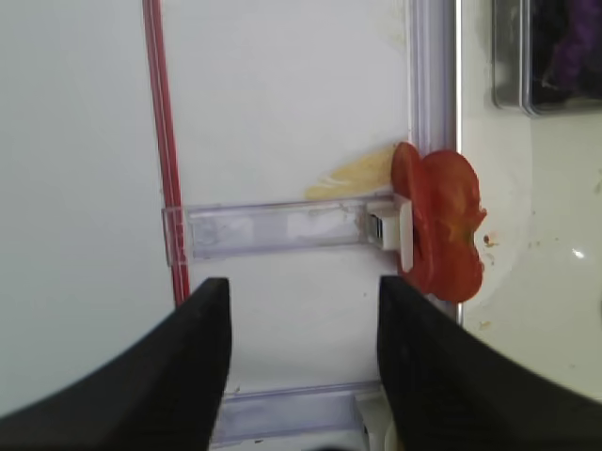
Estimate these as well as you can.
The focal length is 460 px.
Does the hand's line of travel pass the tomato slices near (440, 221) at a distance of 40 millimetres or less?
no
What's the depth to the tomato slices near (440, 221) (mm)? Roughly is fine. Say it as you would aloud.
two hundred seventy-one millimetres
